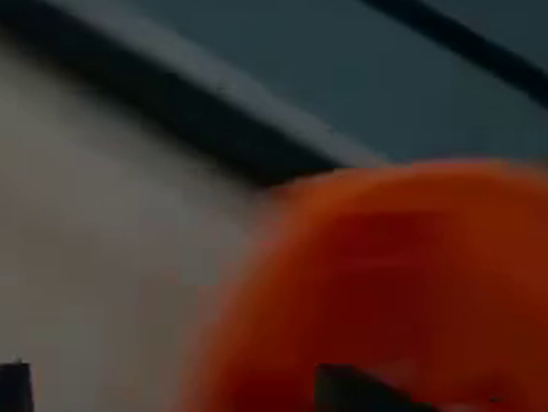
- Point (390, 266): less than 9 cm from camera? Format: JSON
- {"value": false}
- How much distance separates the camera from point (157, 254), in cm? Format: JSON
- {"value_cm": 27.6}
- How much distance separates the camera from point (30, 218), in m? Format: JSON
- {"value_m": 0.266}
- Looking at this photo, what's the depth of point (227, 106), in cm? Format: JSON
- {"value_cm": 29.4}
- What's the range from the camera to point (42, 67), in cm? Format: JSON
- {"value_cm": 29.3}
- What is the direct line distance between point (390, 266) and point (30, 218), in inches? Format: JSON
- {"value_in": 5.2}
